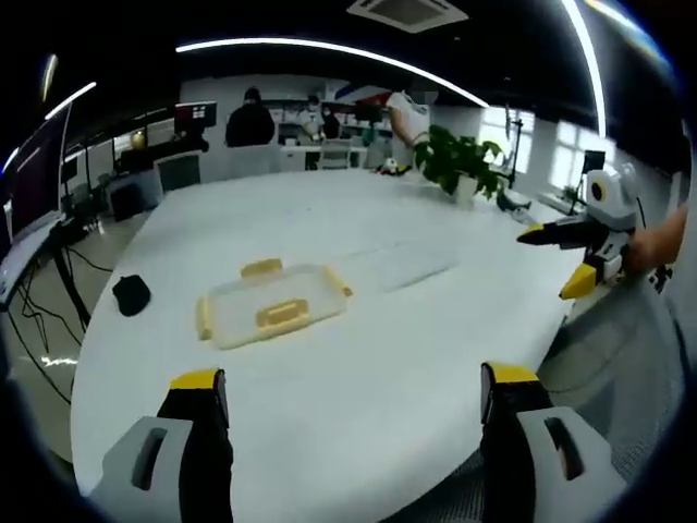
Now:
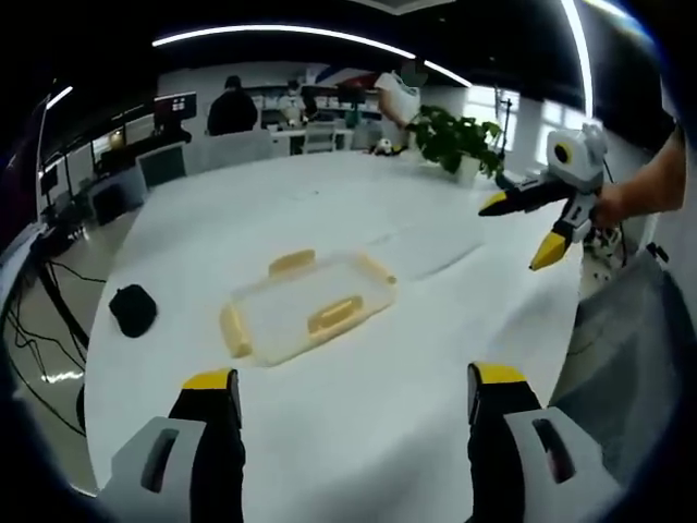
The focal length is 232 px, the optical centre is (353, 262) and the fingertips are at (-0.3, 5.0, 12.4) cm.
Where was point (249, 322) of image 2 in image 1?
[215, 313]
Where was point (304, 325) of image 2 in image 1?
[253, 319]
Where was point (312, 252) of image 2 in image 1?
[278, 261]
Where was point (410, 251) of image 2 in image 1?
[376, 266]
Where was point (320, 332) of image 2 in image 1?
[268, 327]
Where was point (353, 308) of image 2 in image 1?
[299, 311]
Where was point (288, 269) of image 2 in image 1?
[257, 274]
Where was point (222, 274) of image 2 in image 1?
[208, 273]
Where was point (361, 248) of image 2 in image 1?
[327, 262]
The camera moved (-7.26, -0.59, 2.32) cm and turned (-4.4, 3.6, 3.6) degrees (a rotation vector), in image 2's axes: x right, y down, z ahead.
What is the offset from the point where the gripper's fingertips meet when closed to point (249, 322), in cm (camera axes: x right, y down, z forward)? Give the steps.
Match in image 1: (215, 313)
Lens distortion: too large to triangulate
Estimated depth ≈ 22.0 cm
Right of the camera ≈ -11.0 cm
Down from the camera ≈ 6.3 cm
Offset = (right, down, depth) − fingertips = (-11.0, 6.3, 22.0) − (-0.3, 5.0, 12.4) = (-10.7, 1.3, 9.6) cm
If I closed now, would that point be between the fingertips? no
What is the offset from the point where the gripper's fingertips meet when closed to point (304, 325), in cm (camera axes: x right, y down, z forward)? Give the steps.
Match in image 1: (253, 319)
Lens distortion: too large to triangulate
Estimated depth ≈ 22.5 cm
Right of the camera ≈ -5.0 cm
Down from the camera ≈ 6.4 cm
Offset = (right, down, depth) − fingertips = (-5.0, 6.4, 22.5) − (-0.3, 5.0, 12.4) = (-4.7, 1.4, 10.1) cm
If I closed now, would that point be between the fingertips? no
